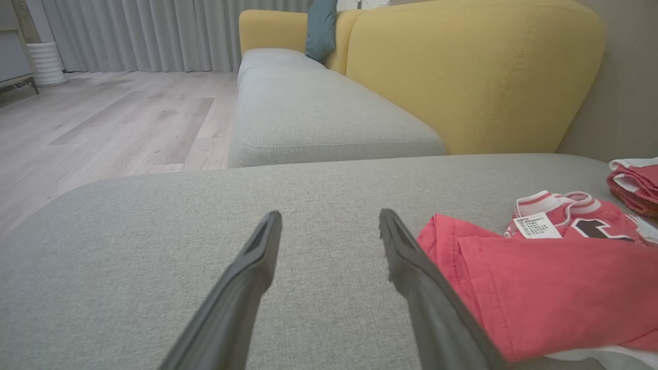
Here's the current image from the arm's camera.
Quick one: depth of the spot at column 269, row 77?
42.0 in
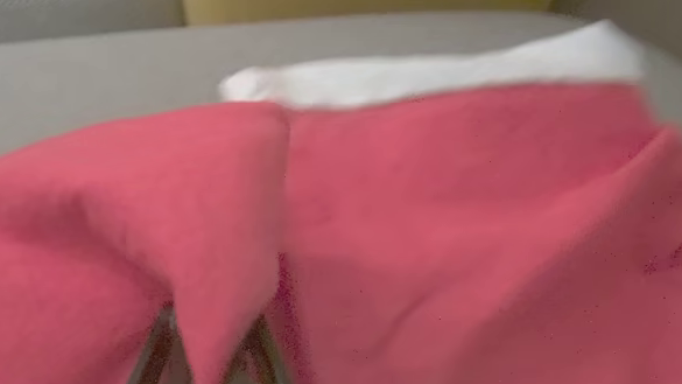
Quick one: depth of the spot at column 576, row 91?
7.8 in
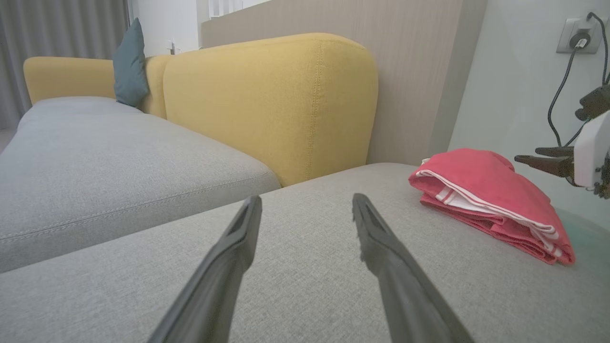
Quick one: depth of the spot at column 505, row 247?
10.4 in
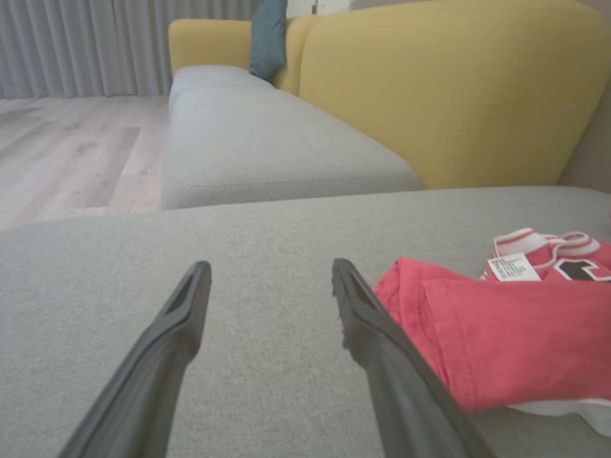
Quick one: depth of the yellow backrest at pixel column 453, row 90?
27.0 in
